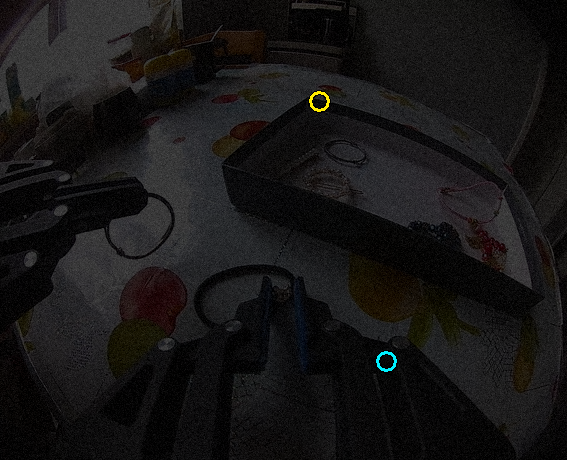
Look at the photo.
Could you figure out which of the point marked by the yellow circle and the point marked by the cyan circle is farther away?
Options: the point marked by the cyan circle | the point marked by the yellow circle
the point marked by the yellow circle
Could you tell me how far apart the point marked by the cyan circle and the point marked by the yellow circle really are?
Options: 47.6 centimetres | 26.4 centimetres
26.4 centimetres
